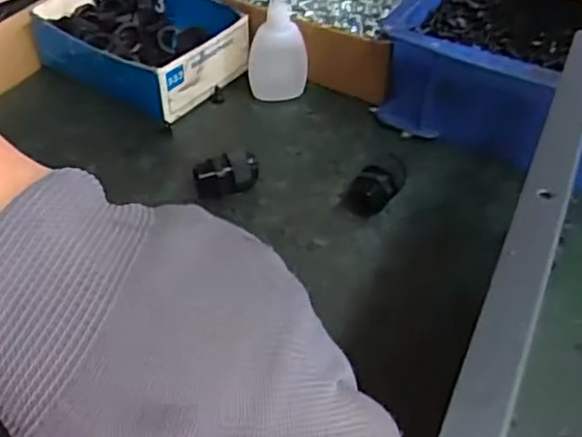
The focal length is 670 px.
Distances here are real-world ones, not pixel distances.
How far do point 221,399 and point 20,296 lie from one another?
0.176 feet

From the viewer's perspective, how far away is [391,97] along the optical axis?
1.643 ft

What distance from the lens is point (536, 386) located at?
360 mm

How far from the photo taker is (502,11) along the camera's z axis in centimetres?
51.4

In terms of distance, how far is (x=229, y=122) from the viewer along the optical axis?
1.711ft

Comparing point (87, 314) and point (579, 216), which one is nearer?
point (87, 314)

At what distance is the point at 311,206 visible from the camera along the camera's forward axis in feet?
1.491

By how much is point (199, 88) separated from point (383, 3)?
155mm

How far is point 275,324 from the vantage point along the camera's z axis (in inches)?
6.65

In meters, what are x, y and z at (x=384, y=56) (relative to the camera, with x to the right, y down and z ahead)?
(0.067, -0.117, 0.488)

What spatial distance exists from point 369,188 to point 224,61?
0.169 meters

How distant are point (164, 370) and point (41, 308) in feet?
0.109

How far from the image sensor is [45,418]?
0.516 feet

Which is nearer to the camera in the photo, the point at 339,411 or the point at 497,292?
the point at 339,411

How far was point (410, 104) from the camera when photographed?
0.483 metres

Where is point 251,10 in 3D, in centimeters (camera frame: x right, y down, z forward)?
(-3.2, -16.6, 52.8)

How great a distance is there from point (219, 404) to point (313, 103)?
398 mm

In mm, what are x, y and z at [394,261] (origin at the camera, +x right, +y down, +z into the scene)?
(62, 26, 428)

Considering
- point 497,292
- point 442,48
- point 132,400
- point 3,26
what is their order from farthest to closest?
point 3,26 > point 442,48 > point 497,292 > point 132,400

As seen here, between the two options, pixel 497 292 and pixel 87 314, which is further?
pixel 497 292

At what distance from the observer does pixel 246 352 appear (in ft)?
0.531

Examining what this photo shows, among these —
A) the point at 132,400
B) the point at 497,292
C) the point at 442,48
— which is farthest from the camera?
the point at 442,48

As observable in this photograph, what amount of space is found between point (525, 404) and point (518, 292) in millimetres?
159
